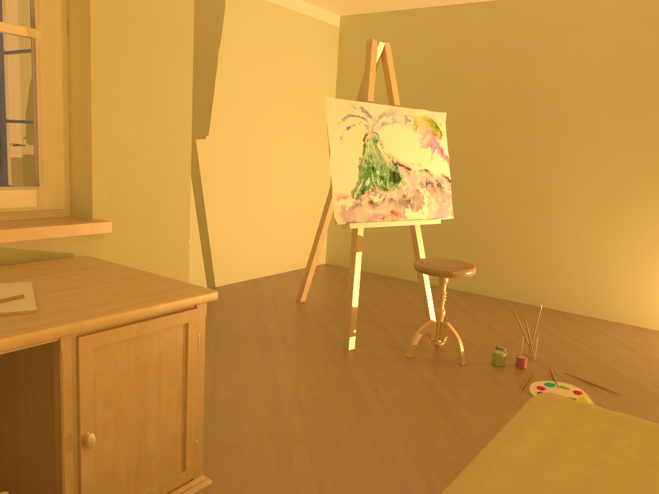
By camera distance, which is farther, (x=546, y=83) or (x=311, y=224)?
(x=311, y=224)

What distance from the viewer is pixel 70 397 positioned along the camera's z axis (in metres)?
1.37

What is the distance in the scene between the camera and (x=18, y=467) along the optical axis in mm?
1559

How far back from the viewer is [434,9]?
4869 mm

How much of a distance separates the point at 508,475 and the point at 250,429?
1.26 metres

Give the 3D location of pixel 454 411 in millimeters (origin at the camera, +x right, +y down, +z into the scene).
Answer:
(572, 755, 2619)

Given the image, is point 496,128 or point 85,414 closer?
point 85,414

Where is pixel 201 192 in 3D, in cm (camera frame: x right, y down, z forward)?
(-97, -42, 433)

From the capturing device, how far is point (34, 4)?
197 centimetres

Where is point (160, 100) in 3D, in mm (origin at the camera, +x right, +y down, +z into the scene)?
(-669, -579, 2259)

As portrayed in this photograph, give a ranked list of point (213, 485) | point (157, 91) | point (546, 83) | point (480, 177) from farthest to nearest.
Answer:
point (480, 177)
point (546, 83)
point (157, 91)
point (213, 485)

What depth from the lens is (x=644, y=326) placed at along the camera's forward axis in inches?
165

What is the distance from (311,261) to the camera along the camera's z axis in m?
4.18

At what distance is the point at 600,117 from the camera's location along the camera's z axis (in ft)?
13.8

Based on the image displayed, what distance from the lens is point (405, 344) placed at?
3.50 metres

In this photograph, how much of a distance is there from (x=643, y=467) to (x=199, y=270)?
354cm

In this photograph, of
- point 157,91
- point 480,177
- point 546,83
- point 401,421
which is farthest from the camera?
point 480,177

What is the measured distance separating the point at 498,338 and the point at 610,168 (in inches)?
62.6

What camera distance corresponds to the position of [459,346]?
321 cm

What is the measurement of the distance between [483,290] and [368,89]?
222 cm

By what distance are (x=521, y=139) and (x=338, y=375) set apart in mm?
2663

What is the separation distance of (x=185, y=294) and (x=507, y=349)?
2.47m
